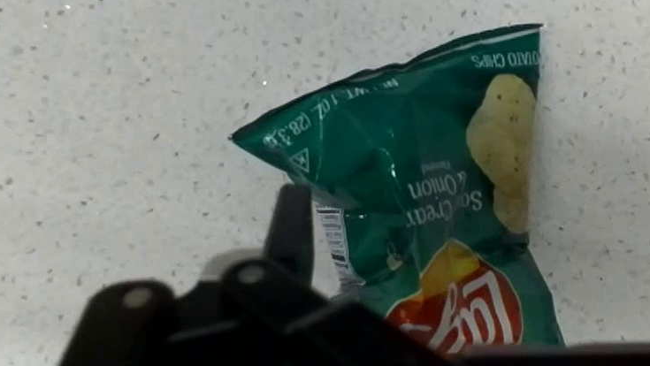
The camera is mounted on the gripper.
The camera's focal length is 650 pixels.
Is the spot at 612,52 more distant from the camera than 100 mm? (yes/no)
Yes
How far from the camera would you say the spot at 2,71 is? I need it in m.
Approx. 0.264 m
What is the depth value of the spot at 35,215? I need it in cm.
Approx. 28.5 cm
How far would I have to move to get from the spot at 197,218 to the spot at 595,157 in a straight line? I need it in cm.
Approx. 17.5 cm
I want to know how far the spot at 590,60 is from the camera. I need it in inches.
Approx. 10.3 in
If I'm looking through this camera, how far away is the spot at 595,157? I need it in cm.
Approx. 27.5 cm
